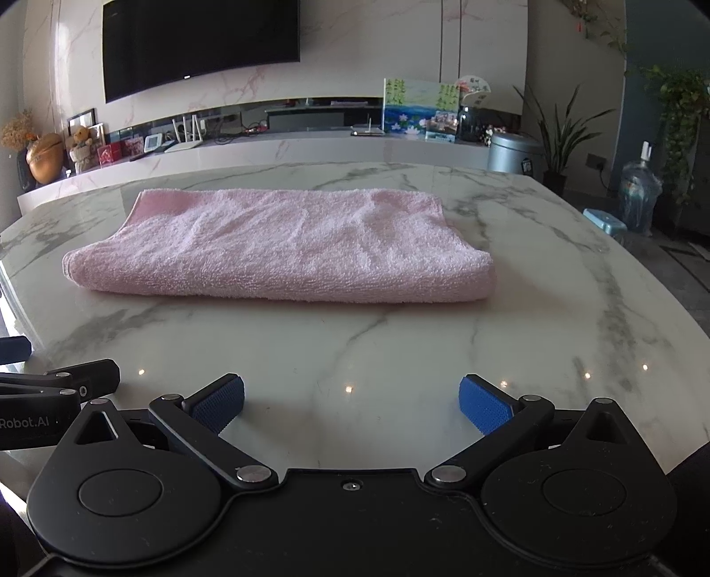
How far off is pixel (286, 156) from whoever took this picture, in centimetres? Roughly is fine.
138
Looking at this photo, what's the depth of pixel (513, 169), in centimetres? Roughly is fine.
116
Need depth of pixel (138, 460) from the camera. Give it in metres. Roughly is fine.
0.05
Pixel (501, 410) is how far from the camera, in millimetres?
93
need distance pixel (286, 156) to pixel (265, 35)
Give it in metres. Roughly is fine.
0.63
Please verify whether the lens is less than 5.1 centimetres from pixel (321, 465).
No
